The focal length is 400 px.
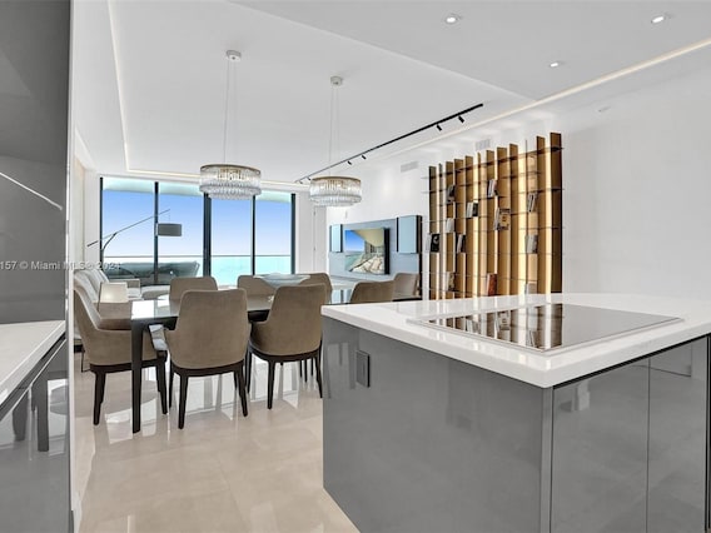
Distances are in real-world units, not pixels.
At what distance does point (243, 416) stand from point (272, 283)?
1.88 metres

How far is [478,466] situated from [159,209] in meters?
8.69

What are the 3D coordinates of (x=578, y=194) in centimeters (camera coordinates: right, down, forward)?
(247, -79, 436)

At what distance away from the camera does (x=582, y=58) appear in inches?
121

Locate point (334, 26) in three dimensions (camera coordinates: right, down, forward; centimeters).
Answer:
(-13, -155, 258)

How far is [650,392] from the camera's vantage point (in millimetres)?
1191

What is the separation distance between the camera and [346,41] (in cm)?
298

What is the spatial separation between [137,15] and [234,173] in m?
1.53

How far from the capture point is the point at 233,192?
4.23 m

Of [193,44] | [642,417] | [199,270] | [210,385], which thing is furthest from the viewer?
[199,270]

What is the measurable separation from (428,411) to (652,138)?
3986mm

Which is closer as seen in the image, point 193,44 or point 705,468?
point 705,468

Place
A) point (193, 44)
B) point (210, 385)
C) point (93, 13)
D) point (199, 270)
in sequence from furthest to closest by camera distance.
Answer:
point (199, 270) > point (210, 385) > point (193, 44) > point (93, 13)

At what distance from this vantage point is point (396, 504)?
1391 millimetres

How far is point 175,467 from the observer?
7.22ft

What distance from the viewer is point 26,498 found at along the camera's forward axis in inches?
39.7

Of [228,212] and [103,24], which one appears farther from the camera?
[228,212]

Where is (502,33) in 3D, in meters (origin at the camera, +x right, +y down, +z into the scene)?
(1.00, -1.59, 2.69)

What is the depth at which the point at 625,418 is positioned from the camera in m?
1.10

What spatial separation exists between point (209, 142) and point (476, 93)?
3683 millimetres

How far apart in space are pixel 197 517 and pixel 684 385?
2013 millimetres

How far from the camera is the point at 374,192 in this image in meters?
7.64

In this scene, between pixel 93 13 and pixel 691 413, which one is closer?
pixel 691 413
